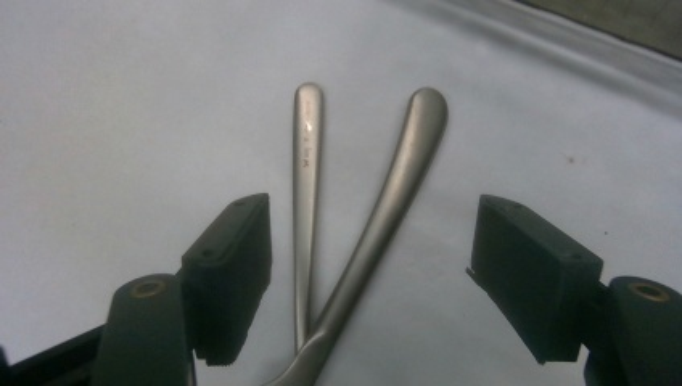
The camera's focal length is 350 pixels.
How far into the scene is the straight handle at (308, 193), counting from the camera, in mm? Approximately 151 millimetres.
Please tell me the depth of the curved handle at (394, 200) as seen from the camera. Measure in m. About 0.15 metres from the camera.
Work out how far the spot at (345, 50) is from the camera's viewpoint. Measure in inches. The depth is 6 inches.
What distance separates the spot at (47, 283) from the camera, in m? The spot at (47, 283) sits about 0.16 metres away.
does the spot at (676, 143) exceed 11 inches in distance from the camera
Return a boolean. false
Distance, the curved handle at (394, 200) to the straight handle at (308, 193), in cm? My estimate is 4 centimetres.
